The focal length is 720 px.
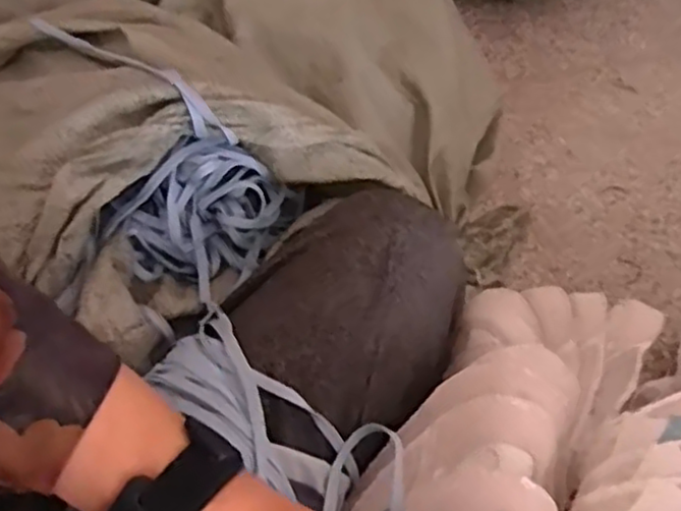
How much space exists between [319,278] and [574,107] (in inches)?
29.73

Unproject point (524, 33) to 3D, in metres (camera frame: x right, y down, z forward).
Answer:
(0.296, -0.357, 1.153)

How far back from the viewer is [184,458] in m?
0.282

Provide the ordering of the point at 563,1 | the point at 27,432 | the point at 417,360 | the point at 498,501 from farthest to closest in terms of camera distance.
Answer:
the point at 563,1 > the point at 417,360 > the point at 498,501 > the point at 27,432

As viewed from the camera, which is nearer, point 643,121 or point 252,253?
point 252,253

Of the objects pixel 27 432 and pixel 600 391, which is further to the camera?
pixel 600 391

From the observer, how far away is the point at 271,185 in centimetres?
58.9

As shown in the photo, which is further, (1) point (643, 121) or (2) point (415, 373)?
(1) point (643, 121)

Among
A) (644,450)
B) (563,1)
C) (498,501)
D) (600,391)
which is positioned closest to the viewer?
(498,501)

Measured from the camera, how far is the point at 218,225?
0.576 metres

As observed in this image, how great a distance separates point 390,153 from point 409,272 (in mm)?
269

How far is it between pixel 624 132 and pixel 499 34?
0.827 ft

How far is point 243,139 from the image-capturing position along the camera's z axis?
0.547m

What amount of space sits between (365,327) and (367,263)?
1.73 inches

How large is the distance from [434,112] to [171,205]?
338 mm

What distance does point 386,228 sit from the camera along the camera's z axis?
0.515 metres

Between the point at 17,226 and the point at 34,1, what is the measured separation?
1.092 ft

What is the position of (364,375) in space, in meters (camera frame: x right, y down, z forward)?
(0.017, 0.082, 0.495)

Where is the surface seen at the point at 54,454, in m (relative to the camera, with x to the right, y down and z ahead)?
(-0.109, 0.076, 0.275)

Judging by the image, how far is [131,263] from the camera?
53.8 centimetres

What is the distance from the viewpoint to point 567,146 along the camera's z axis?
1.076 m

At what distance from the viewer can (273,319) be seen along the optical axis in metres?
0.484

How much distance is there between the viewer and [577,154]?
3.507 feet
